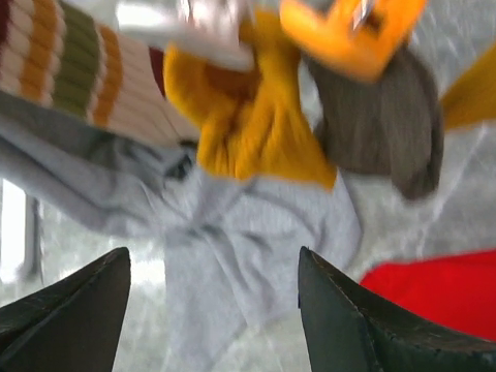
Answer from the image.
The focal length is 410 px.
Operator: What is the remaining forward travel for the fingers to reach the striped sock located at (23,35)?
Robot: 105 mm.
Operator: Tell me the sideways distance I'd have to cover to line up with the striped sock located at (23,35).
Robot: Left: 93 mm.
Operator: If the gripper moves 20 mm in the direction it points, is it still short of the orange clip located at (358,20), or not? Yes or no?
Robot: No.
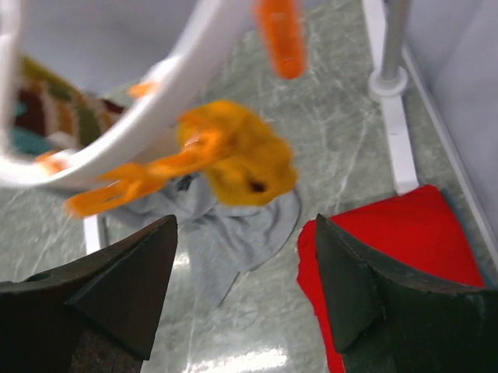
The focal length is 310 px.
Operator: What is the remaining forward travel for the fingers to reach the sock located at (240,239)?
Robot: 169 mm.
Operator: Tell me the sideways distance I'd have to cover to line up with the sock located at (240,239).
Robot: Left: 20 mm.
